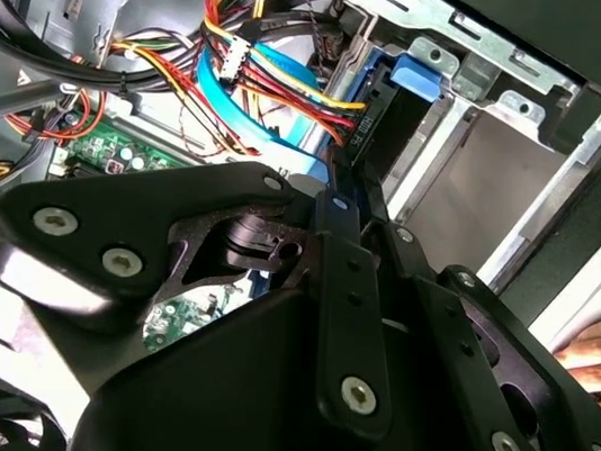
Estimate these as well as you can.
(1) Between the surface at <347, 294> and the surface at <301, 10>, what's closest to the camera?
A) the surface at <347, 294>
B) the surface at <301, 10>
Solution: A) the surface at <347, 294>
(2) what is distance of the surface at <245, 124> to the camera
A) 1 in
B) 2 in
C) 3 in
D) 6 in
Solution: D) 6 in
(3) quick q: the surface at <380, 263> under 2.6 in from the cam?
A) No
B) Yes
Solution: A) No
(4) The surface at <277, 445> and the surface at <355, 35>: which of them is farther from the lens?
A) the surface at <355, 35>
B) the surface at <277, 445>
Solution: A) the surface at <355, 35>
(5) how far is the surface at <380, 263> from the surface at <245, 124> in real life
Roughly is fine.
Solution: 3 in
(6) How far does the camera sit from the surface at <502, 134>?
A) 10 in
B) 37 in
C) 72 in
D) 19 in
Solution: A) 10 in
